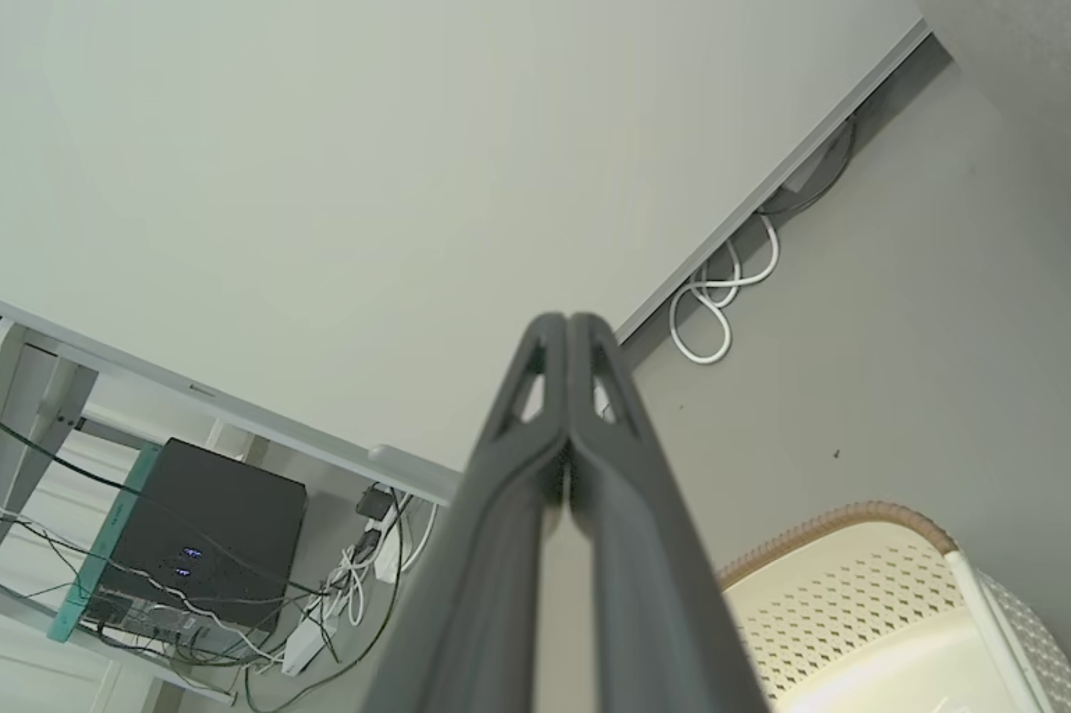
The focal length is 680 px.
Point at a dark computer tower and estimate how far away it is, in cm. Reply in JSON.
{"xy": [216, 496], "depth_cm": 207.4}
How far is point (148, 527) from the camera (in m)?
1.808
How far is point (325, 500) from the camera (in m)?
2.149
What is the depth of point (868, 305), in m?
0.694
